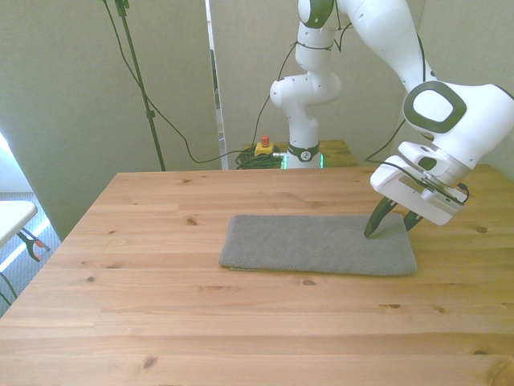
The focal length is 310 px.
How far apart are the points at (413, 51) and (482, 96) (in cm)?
21.1
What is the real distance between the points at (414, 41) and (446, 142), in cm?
25.5
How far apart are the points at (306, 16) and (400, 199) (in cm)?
50.1
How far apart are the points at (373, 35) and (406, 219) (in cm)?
39.4
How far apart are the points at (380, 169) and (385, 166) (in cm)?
1.3
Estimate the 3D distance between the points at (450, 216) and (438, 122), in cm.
20.7
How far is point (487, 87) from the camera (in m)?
0.53
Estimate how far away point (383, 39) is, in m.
0.65
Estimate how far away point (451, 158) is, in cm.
55.1
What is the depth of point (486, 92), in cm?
52.7
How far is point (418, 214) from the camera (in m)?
0.64
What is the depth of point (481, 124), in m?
0.52
